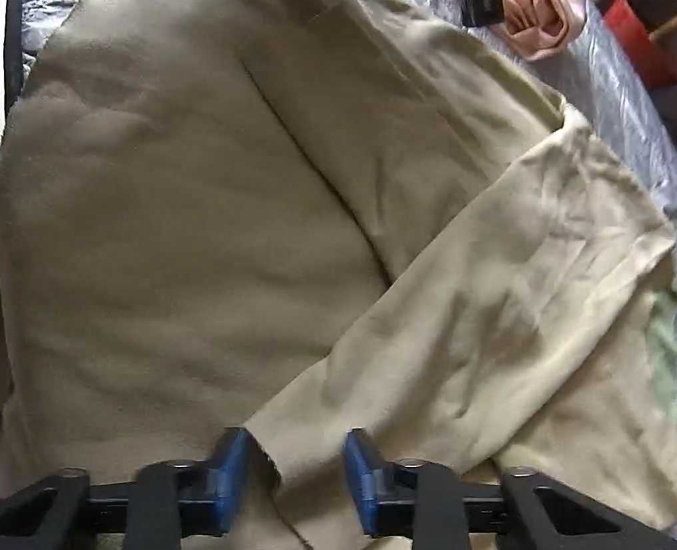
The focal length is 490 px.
Tell me the distance between the camera and the spot at pixel [110, 26]. around 0.190 metres
What is the distance between the camera and the spot at pixel [400, 487]? around 0.096 metres
Who's closer to the camera, the spot at pixel [551, 83] or the spot at pixel [422, 34]? the spot at pixel [422, 34]
Between the spot at pixel [81, 385] and the spot at pixel [392, 14], which is further from where the shot was taken? the spot at pixel [392, 14]
What's the distance to the spot at pixel [176, 320] from the camera position? around 0.166 metres
What's the distance between the spot at pixel [392, 14] and the spot at pixel [110, 26]? around 0.176 metres
Could you work out the distance between the spot at pixel [81, 385] and the spot at pixel [176, 320]? around 0.040 metres
